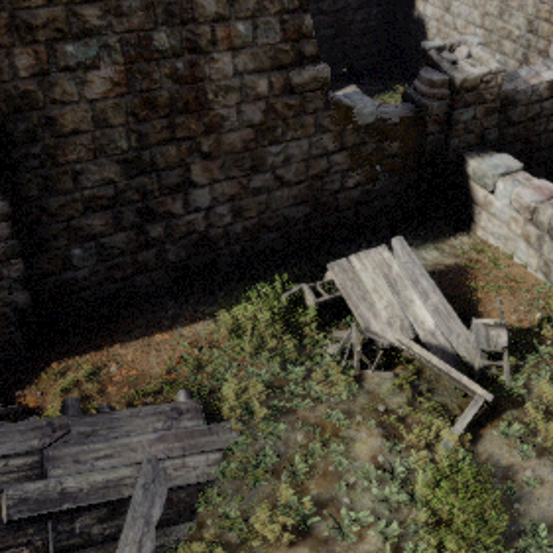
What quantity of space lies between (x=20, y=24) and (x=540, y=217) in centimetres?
895

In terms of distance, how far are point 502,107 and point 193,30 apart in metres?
7.29

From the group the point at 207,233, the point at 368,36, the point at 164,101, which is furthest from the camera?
the point at 368,36

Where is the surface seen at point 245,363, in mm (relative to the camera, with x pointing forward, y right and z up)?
(10750, -414, -1300)

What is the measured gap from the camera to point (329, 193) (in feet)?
41.4

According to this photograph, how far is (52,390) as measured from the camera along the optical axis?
1065 cm

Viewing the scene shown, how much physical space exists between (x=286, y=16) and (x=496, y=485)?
302 inches

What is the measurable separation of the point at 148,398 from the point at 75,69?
489 cm

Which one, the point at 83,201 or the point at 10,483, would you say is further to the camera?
the point at 83,201

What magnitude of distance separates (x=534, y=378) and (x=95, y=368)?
6.87 m

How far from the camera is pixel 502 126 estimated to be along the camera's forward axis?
1356 cm

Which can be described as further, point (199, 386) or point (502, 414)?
point (199, 386)

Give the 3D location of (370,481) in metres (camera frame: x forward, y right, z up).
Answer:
(8.79, 1.30, -2.63)

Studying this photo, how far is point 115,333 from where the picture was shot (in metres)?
11.6

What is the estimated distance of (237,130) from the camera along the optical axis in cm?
1092

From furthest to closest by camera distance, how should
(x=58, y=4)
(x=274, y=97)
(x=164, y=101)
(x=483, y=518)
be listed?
(x=274, y=97) → (x=164, y=101) → (x=58, y=4) → (x=483, y=518)

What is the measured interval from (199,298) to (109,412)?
342cm

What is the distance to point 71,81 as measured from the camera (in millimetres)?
9404

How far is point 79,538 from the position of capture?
8.17 metres

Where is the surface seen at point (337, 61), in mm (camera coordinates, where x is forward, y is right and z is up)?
(21579, 2105, 7620)

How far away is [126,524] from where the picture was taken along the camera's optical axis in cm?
833

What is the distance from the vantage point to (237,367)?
1064 cm
